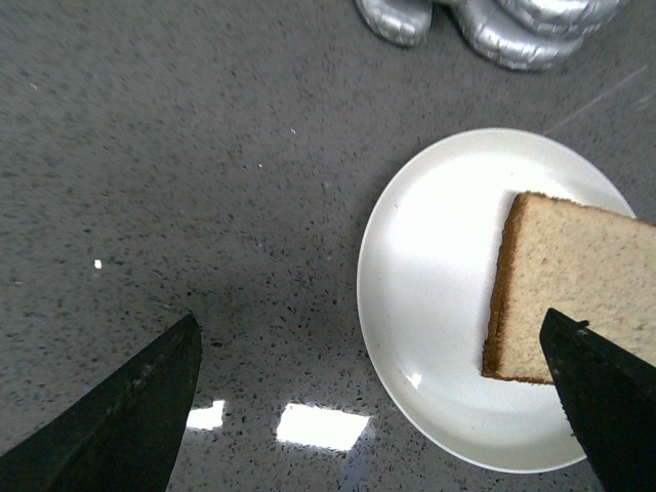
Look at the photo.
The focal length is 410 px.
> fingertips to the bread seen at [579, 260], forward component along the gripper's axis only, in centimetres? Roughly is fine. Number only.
12
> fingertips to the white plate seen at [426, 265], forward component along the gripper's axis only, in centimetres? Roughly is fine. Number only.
12
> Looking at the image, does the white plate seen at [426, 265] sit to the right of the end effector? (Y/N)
Y
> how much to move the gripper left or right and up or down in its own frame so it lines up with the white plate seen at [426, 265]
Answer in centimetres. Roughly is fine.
5 right; 6 down
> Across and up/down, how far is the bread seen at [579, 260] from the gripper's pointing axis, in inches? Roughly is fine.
5 right; 2 down
